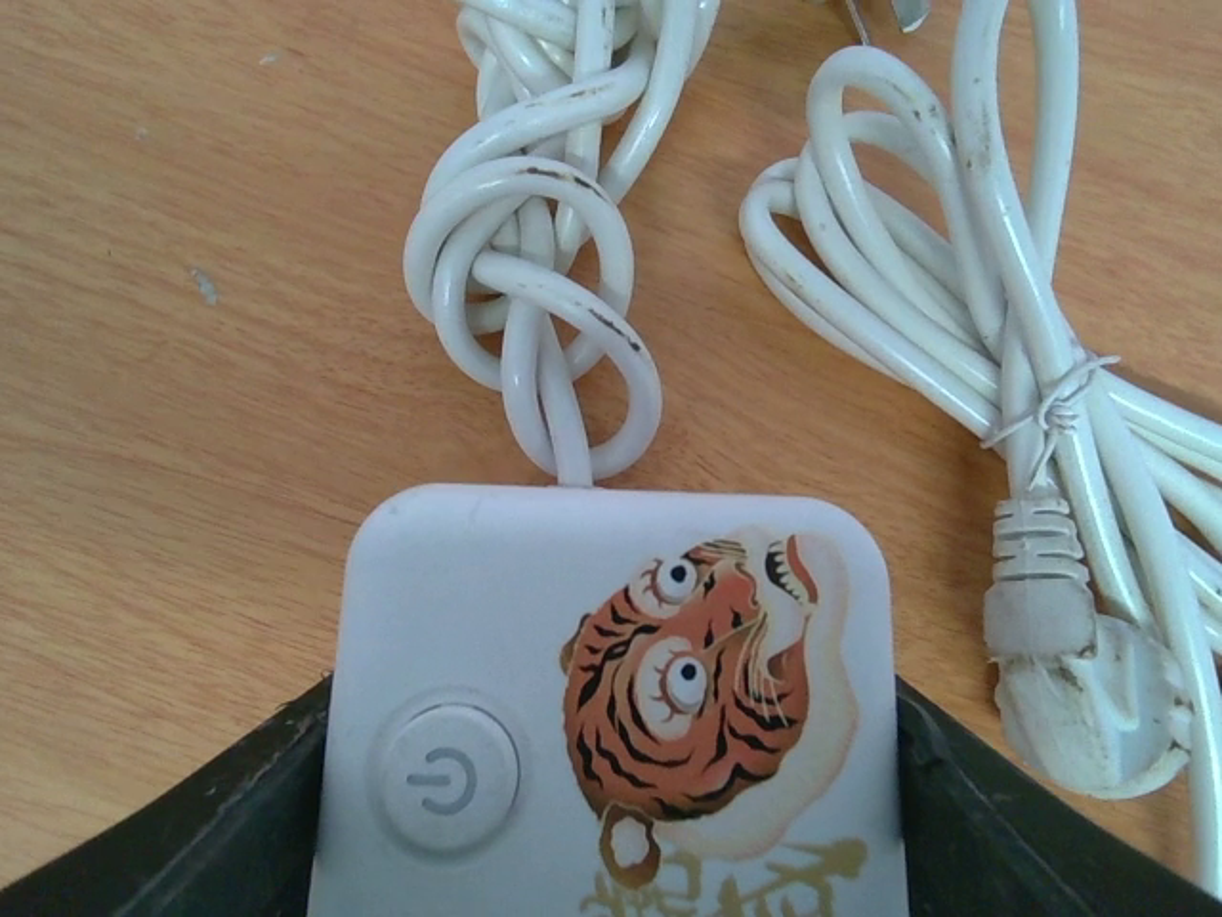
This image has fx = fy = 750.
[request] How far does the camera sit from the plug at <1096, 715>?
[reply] 134 millimetres.
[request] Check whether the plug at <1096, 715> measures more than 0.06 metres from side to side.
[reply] No.
